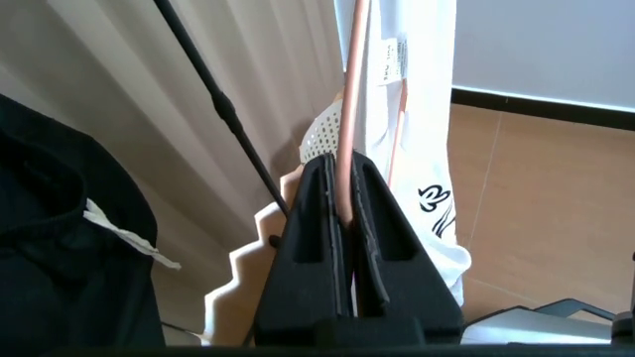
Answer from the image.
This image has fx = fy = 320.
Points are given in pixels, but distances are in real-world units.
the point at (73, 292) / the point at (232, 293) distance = 92.5 cm
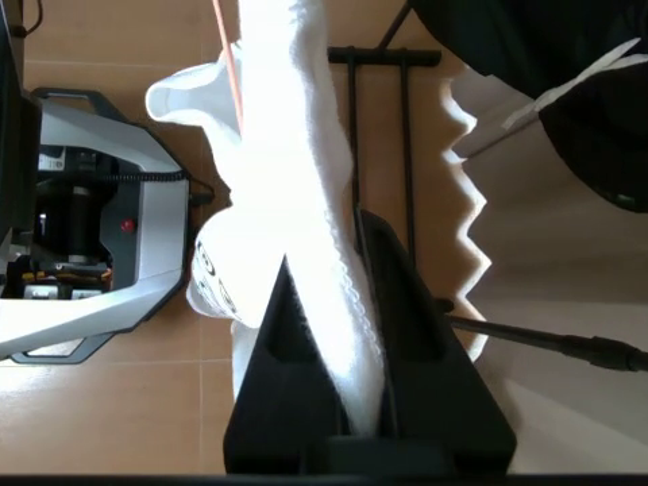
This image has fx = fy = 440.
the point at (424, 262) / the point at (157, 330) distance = 77.1 cm
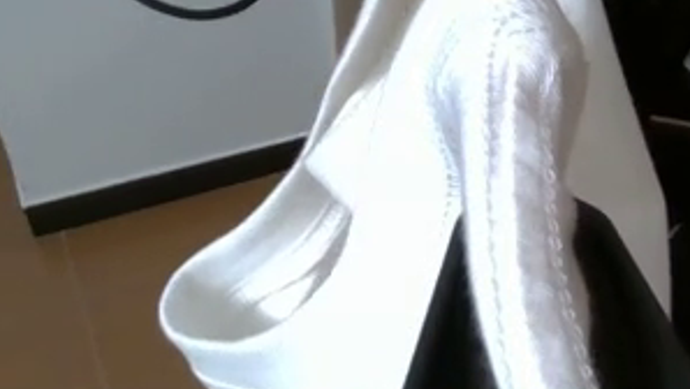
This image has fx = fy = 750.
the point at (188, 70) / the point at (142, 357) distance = 70.7 cm
